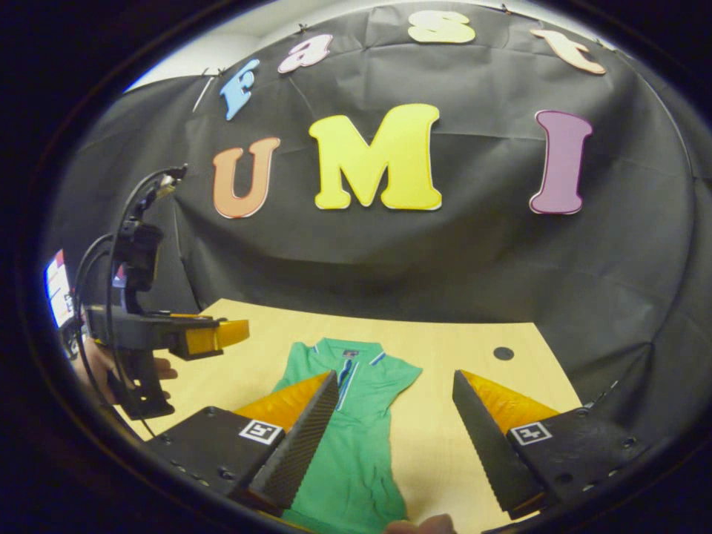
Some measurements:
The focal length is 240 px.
[request] Where along the depth axis is the bare table at (x=440, y=445), counting from the camera?
Options: 179 mm | 264 mm
[reply] 264 mm
[request] Compare the depth of the spot at pixel (x=351, y=322) and the spot at pixel (x=523, y=432). Which is farther?
Options: the spot at pixel (x=351, y=322) | the spot at pixel (x=523, y=432)
[reply] the spot at pixel (x=351, y=322)
[request] Guess how far the spot at pixel (x=427, y=279) is from the lens.
Options: 398 mm | 614 mm
[reply] 614 mm
[request] Could you estimate how far the spot at pixel (x=415, y=271) is from the camera?
Options: 613 mm | 1251 mm | 301 mm
[reply] 613 mm
[request] please estimate depth for the spot at pixel (x=483, y=355)
Options: 459 mm | 265 mm
[reply] 459 mm
